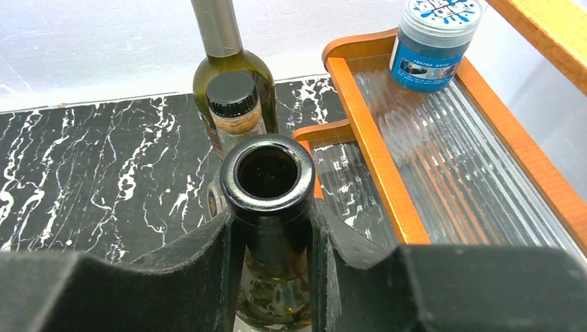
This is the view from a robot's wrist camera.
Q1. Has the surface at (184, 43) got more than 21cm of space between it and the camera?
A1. yes

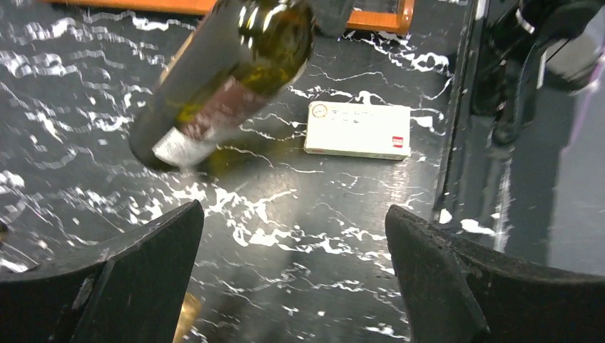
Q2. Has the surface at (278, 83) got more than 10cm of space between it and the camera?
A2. yes

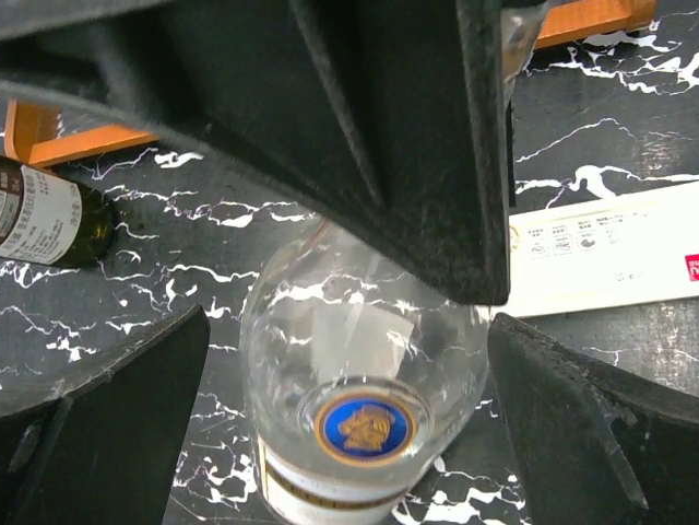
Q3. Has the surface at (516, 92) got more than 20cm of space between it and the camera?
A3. yes

